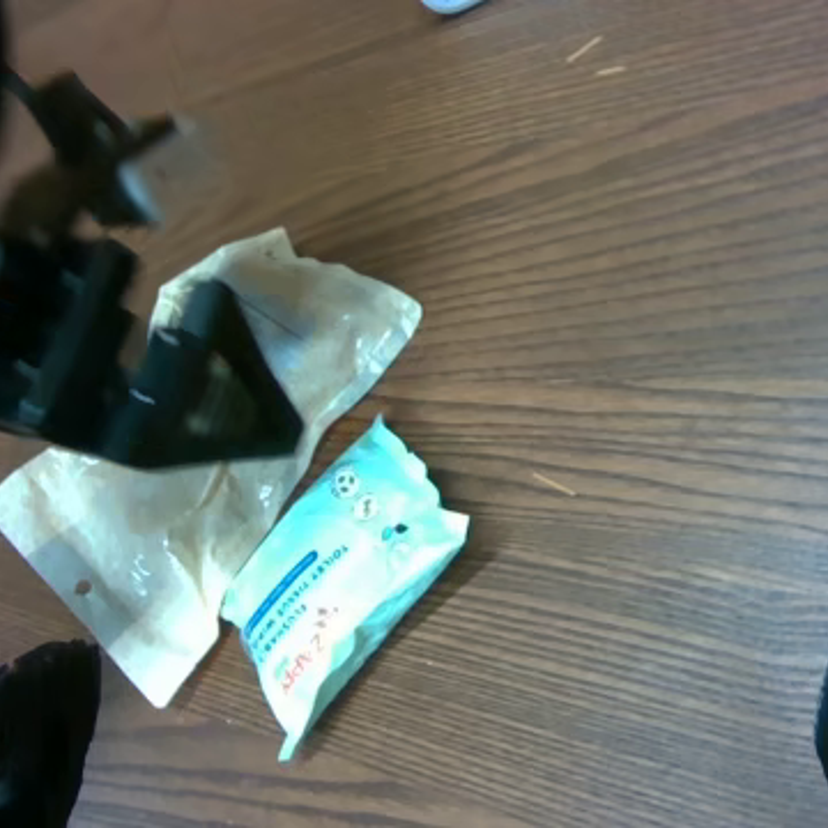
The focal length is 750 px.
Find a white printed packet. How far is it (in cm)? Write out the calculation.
Location: (364, 541)
Edge pixels: (258, 673), (424, 467)
Size in the image = √((424 - 258)² + (673 - 467)²) = 265 px
Actual size ≈ 10.8 cm
Depth = focal length × actual size / size in the image = 750 × 10.8 / 265 = 30.6 cm
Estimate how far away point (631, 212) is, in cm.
31.4
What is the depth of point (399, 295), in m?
0.36
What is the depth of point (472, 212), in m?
0.36
